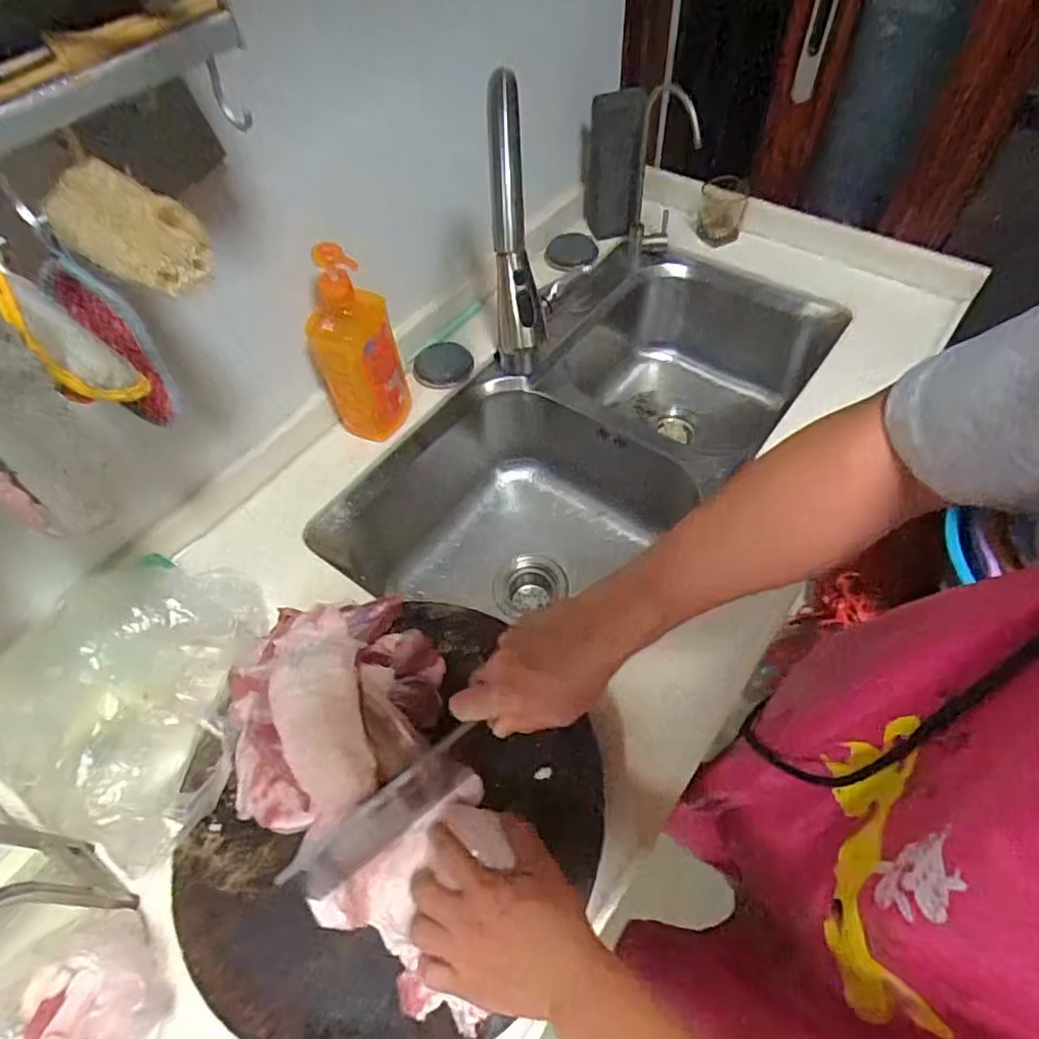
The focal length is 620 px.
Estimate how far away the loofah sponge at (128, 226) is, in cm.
39.0
